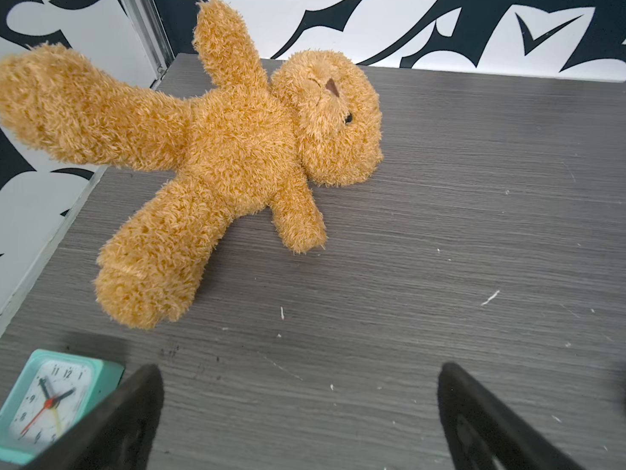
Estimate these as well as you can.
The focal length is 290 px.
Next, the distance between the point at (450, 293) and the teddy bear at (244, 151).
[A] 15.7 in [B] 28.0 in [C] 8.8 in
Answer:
C
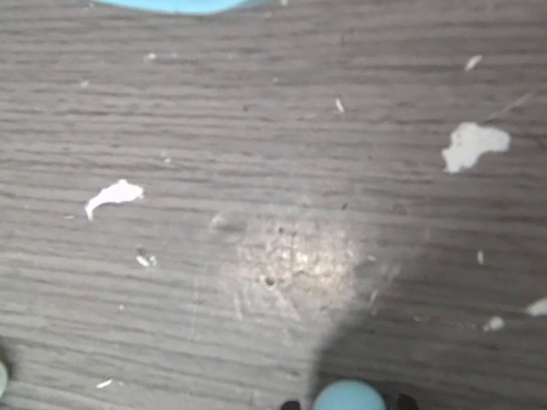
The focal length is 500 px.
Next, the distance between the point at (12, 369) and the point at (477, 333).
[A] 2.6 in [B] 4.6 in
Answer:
B
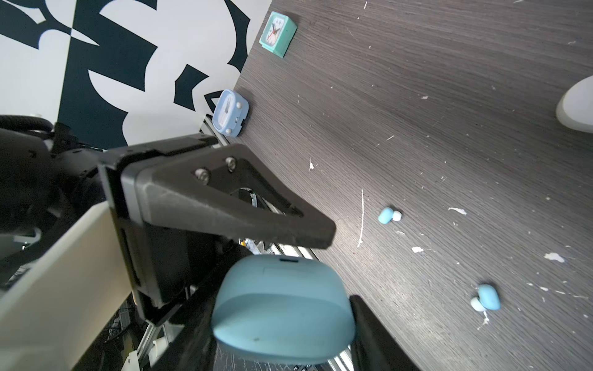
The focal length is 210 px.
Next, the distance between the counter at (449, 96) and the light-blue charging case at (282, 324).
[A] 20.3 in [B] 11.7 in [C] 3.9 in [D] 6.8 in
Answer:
B
